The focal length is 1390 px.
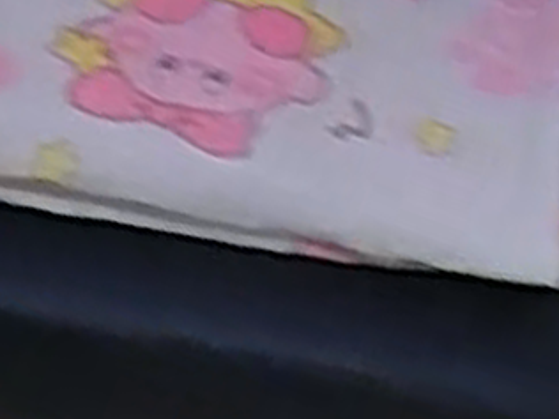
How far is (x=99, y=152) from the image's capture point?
1150 millimetres

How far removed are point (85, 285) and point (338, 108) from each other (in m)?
0.278

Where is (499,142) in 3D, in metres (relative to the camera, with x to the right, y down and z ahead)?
(0.194, -0.060, 1.258)

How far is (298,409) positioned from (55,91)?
34.2cm

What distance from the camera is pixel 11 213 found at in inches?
47.59

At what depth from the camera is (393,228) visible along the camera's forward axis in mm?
1193

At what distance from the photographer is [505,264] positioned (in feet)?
3.947

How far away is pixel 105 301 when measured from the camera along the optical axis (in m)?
1.201

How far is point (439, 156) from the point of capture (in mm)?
1249

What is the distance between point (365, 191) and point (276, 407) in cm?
20.0

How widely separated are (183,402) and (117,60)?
309mm

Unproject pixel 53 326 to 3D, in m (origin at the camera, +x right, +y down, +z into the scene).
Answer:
(-0.195, 0.101, 1.195)

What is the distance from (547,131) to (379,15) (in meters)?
0.207

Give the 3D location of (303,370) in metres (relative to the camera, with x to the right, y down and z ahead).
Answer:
(0.019, 0.136, 1.186)

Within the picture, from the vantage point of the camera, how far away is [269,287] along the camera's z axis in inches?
48.30

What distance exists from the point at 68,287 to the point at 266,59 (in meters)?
0.279

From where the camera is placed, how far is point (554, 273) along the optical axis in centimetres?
121.1

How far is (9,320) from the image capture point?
3.930 feet
